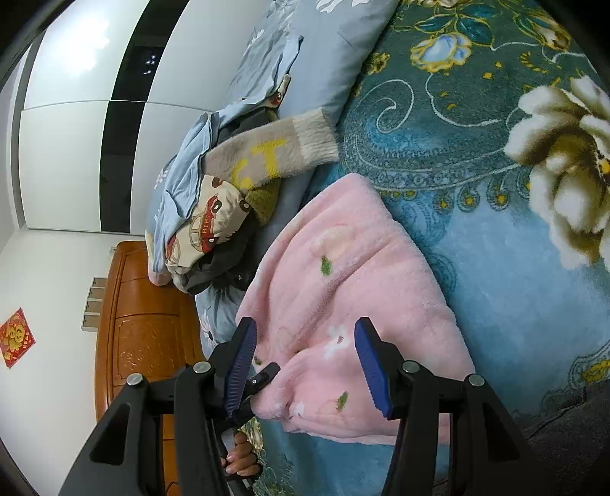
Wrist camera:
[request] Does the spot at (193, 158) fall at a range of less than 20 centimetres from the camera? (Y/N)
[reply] N.
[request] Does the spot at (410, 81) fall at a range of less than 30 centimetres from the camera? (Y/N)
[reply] Y.
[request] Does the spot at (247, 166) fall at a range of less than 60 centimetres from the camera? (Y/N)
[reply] Y.
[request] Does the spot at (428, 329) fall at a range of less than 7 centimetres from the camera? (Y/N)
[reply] N.
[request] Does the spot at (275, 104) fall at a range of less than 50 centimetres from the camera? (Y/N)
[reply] Y.
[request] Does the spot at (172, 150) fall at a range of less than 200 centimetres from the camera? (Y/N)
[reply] Y.
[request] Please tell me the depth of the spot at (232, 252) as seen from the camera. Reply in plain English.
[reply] It's 35.6 centimetres away.
